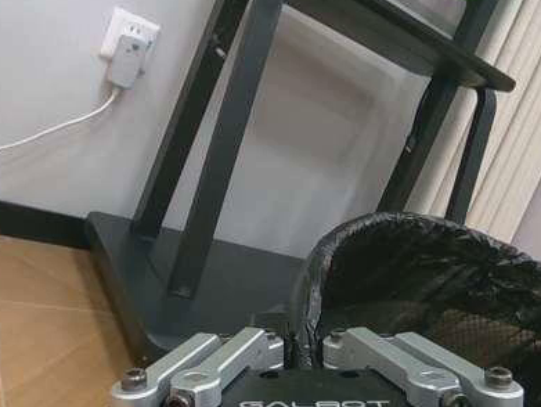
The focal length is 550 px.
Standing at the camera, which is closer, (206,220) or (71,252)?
(206,220)

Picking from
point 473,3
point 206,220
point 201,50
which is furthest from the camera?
point 473,3

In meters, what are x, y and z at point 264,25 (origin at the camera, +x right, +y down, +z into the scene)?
(-0.008, -0.251, 0.768)

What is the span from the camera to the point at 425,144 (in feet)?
3.785

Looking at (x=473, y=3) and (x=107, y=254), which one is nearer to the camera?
(x=107, y=254)

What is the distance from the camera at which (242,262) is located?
1049 mm

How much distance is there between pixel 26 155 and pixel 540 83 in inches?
44.23

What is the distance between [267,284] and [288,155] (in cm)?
32.0

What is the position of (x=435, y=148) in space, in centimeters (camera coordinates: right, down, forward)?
(36.9, -12.2, 122.0)

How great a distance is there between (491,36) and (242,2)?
23.90 inches

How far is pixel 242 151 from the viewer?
111.8 cm

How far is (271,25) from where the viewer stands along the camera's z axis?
77.2 cm

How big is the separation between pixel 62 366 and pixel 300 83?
0.718 meters

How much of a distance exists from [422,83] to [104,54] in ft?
2.439

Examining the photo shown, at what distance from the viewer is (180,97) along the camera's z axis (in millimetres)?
923

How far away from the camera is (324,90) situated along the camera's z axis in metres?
1.163

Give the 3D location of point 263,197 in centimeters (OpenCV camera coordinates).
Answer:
(-1.5, -1.3, 118.4)

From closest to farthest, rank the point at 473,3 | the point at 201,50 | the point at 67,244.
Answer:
the point at 201,50, the point at 67,244, the point at 473,3

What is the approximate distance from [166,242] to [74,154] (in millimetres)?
225

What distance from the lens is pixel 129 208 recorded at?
1037 millimetres

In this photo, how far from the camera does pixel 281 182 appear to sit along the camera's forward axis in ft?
3.916

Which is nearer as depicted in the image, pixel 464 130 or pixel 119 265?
pixel 119 265

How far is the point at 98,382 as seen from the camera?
661 mm
